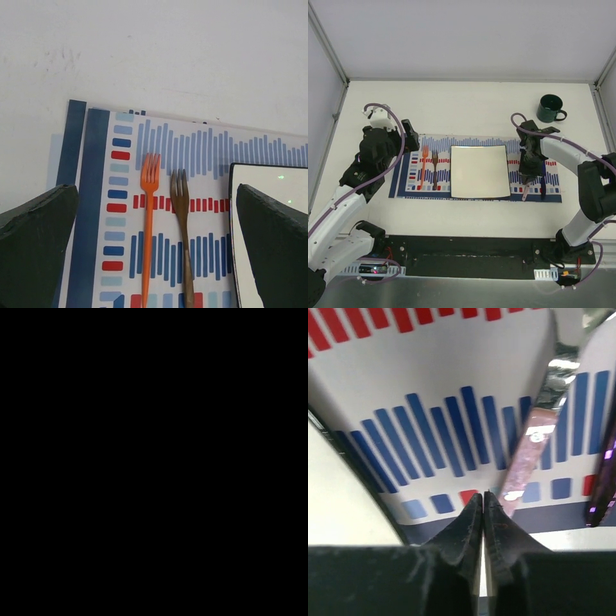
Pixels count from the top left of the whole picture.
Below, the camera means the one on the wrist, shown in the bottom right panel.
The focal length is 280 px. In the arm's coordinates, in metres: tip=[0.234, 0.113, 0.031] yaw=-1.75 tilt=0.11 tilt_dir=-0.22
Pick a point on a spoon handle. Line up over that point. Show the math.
Spoon handle: at (527, 456)
Spot straight below the gripper: (483, 478)
Gap right in the picture ≈ 0.023 m
Gap up in the picture ≈ 0.024 m
Picture right, in the arm's axes = (cos(yaw), sin(yaw)) = (cos(-1.75), sin(-1.75)) = (-0.178, -0.984)
Picture up, in the arm's axes = (-sin(yaw), cos(yaw)) = (0.984, -0.178)
Move = gap right * picture right + gap up * picture up = 0.023 * (-0.178, -0.984) + 0.024 * (0.984, -0.178) = (0.020, -0.027) m
New position = tip + move = (0.234, 0.113) + (0.020, -0.027) = (0.254, 0.086) m
Distance to move = sqrt(0.020^2 + (-0.027)^2) = 0.034 m
Lined up before the move (within 0.02 m)? 0.034 >= 0.02, so no
